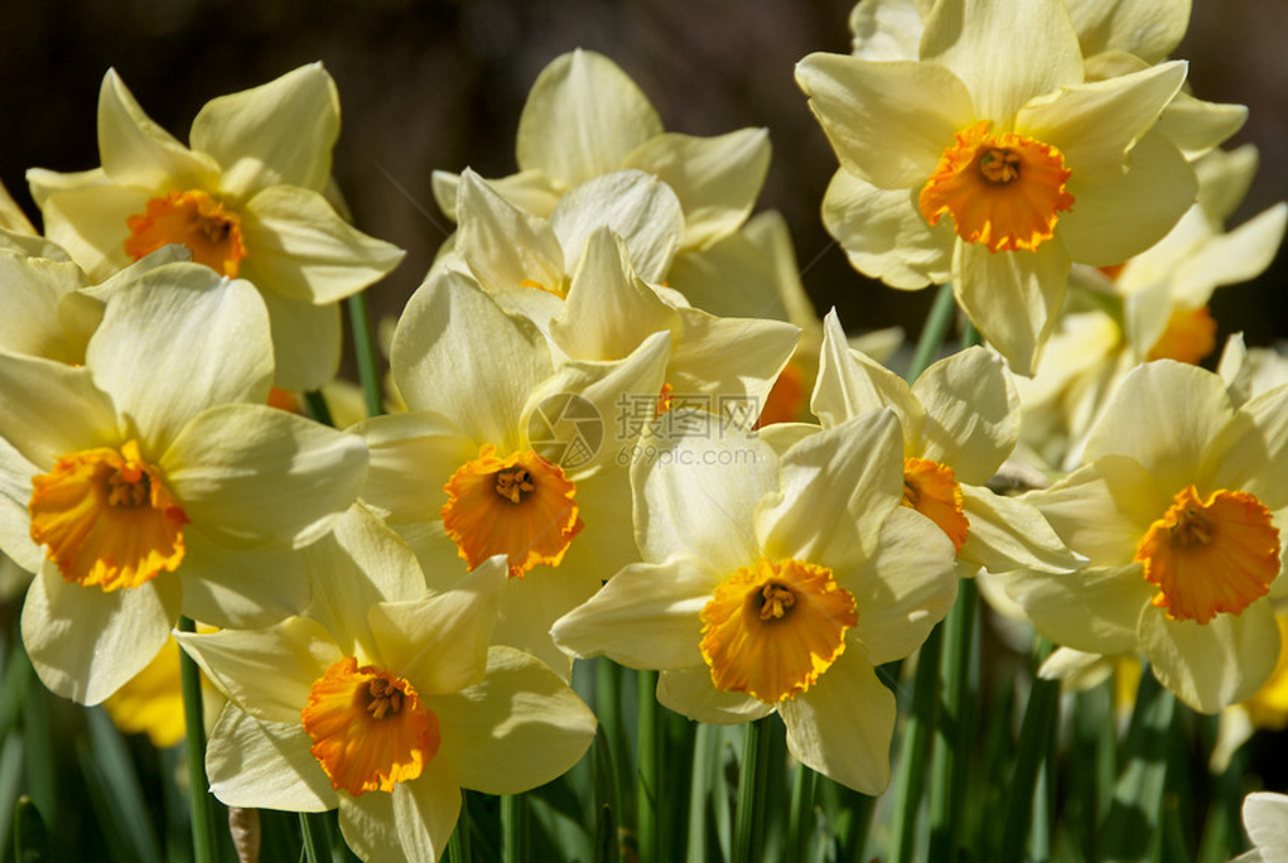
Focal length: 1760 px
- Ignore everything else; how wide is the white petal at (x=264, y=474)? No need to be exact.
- 23 millimetres
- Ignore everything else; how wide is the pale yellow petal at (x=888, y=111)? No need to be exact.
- 26 millimetres
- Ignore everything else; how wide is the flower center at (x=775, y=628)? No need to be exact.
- 27 millimetres
